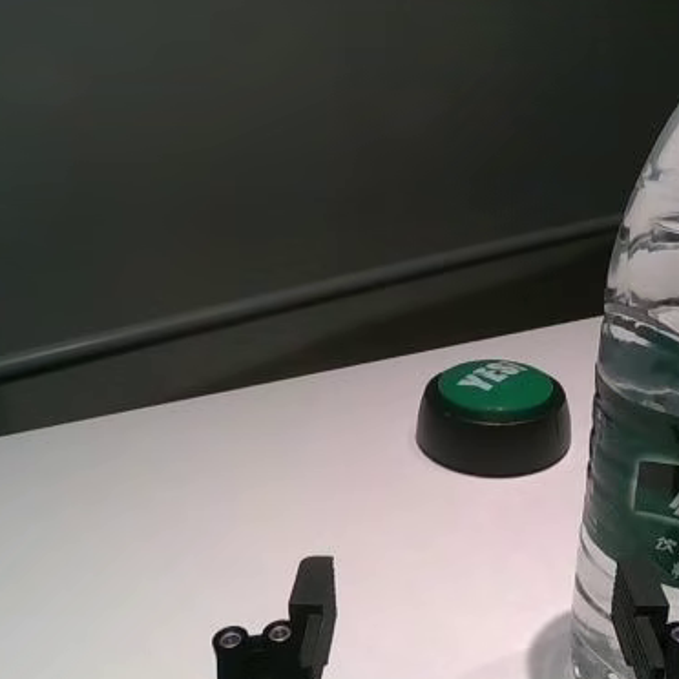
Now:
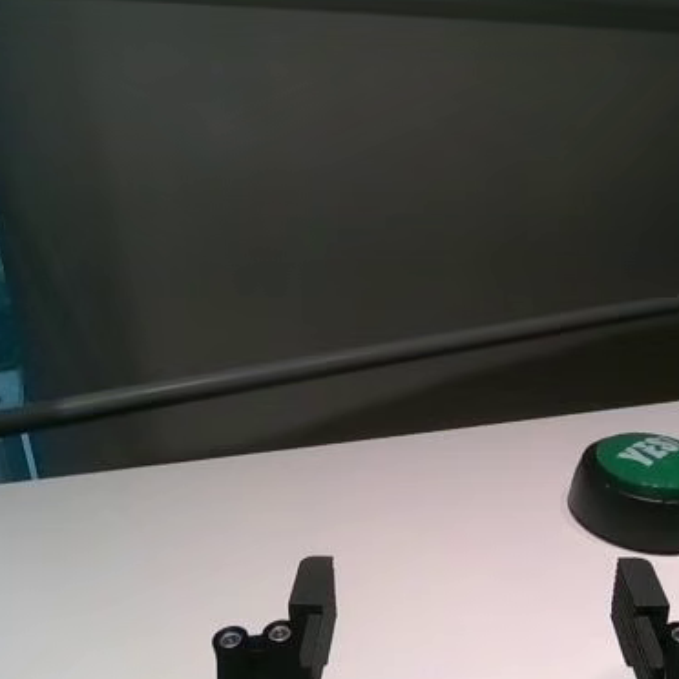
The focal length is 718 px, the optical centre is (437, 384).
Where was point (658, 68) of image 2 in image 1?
[572, 11]
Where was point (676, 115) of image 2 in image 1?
[593, 59]
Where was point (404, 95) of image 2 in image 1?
[315, 45]
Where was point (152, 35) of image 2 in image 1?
out of view
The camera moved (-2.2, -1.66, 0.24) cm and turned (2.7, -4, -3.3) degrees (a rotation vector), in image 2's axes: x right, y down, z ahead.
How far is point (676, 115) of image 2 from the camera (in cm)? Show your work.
In image 1: (593, 59)
Lens distortion: small
With the camera's turn undone = (593, 59) rotated by (-2.7, 4, 3.3) degrees = (660, 104)
Parallax in x = 660 − 676 = -16 px
Pixels from centre = 660 − 437 = 223 px
Depth = (focal length × move right − pixels from centre × move ahead) / parallax = (718 × (-2.2) − 223 × 0.24) / (-16) = (-1579.6 − 53.52) / (-16) = -1633.12 / (-16) = 102.1 cm
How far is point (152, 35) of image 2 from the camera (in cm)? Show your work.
In image 1: out of view, so can't triangulate
Depth by eye ≈ 70.5 cm
